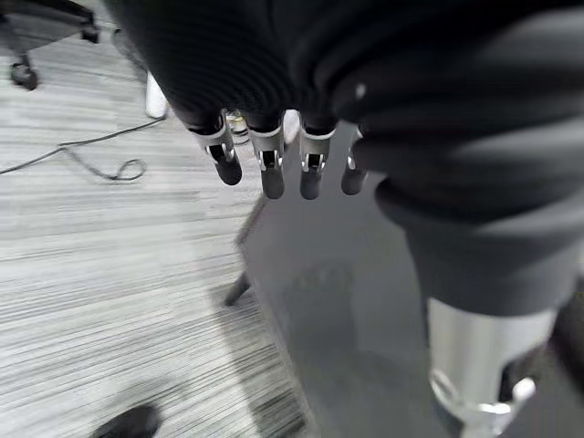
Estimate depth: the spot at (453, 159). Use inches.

1.9 in.

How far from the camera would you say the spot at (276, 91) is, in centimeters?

7.2 cm.

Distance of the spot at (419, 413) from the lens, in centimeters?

26.2 cm.

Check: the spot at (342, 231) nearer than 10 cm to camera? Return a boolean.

False

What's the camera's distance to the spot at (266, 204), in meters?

0.410 m.

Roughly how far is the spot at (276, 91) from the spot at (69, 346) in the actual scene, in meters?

0.604 m.

